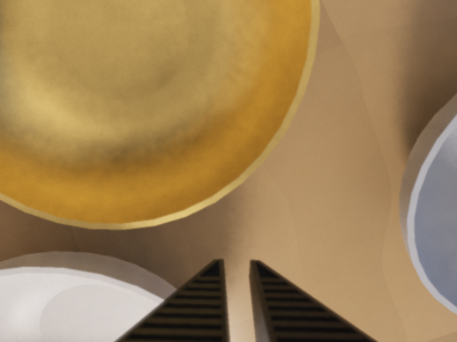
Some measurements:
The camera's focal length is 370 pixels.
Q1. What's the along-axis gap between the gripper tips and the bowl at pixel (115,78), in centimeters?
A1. approx. 8.2 centimeters

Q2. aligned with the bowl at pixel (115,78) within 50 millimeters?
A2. no

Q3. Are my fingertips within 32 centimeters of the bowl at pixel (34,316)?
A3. yes

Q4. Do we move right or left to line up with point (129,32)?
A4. left

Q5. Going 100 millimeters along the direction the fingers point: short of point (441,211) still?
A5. no

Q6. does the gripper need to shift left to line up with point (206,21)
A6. yes

